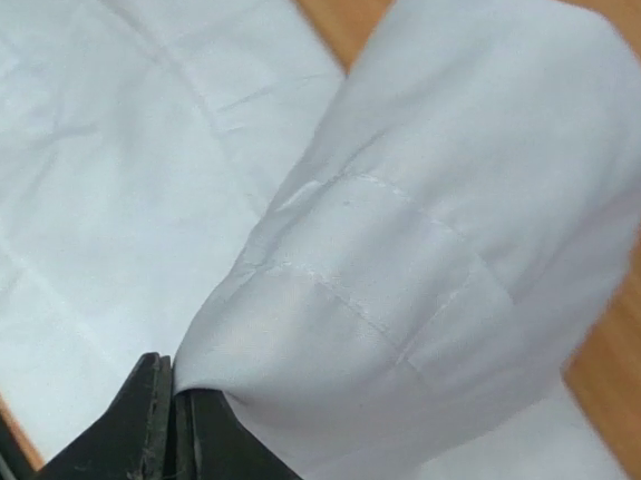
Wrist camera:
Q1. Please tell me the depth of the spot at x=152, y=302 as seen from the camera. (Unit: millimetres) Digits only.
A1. 416

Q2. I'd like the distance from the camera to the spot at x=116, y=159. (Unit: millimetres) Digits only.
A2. 424

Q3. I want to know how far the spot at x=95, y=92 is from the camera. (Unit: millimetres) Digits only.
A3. 429

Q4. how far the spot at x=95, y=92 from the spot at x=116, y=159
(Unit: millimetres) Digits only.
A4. 44

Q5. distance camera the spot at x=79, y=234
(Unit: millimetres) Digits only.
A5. 420

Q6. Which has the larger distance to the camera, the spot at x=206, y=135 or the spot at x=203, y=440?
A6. spot at x=206, y=135

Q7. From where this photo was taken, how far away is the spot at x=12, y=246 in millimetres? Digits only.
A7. 419

